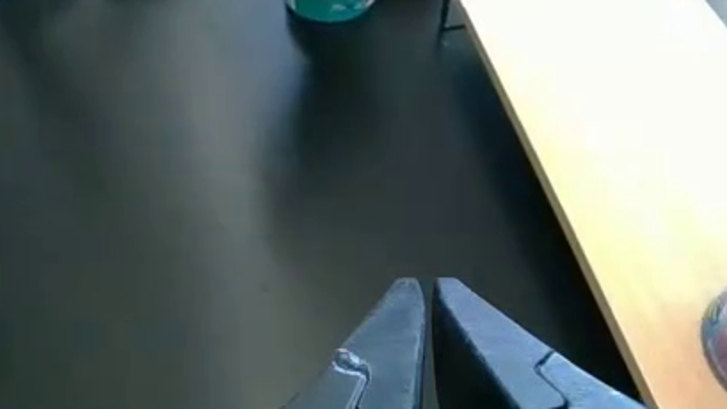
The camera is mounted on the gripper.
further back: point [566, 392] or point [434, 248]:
Point [434, 248]
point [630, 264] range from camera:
0.348 meters
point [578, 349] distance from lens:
0.363 meters
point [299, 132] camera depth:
0.450 meters
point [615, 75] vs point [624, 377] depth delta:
0.074 meters
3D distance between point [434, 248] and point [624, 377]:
0.147 meters
